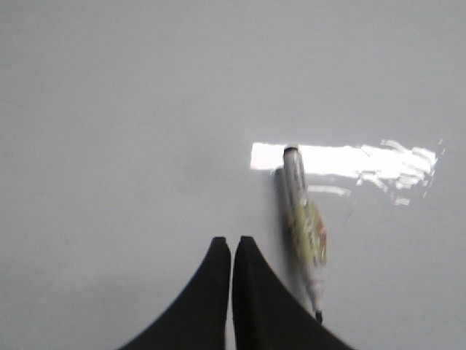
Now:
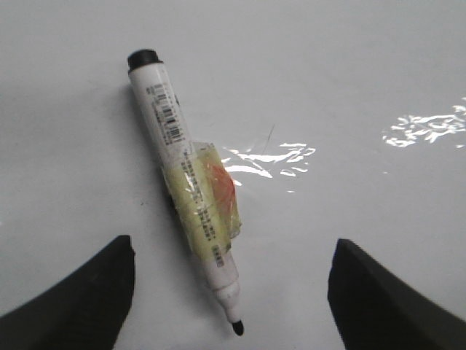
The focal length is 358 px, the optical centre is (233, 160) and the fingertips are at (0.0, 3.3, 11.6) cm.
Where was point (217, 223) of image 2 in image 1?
[318, 243]
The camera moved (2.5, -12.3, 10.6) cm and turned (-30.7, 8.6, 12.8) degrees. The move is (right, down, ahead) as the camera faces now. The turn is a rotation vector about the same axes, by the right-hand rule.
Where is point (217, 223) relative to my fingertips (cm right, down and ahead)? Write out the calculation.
In image 1: (318, 243)
Lens distortion: small
Without the rotation = (318, 243) rotated by (30.7, -8.6, -12.8) degrees = (258, 32)
Parallax in y = 32 − 223 = -191 px
Pixels from centre = 32 − 160 = -128 px
Depth = (focal length × move down − pixels from centre × move ahead) / parallax = (358 × (-12.3) − (-128) × 10.6) / (-191) = (-4403.4 − (-1356.8)) / (-191) = -3046.6 / (-191) = 16.0 cm
Right of the camera = (x − centre x) × depth / focal length = (217 − 233) × 16.0 / 358 = -0.7 cm
Down from the camera = (y − centre y) × depth / focal length = (223 − 160) × 16.0 / 358 = 2.8 cm
From the fingertips = (right, down, depth) − fingertips = (-0.7, 2.8, 16.0) − (0.0, 3.3, 11.6) = (-0.7, -0.5, 4.4) cm
Between the fingers? no
